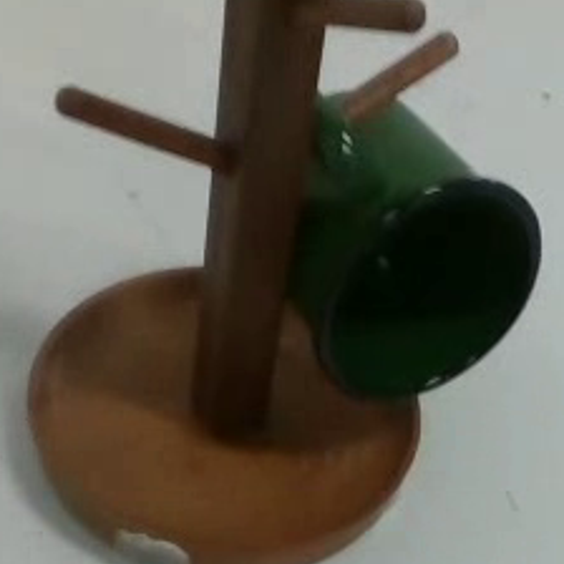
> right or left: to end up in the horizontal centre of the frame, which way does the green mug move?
left
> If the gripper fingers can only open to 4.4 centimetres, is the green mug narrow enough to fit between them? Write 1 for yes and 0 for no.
0
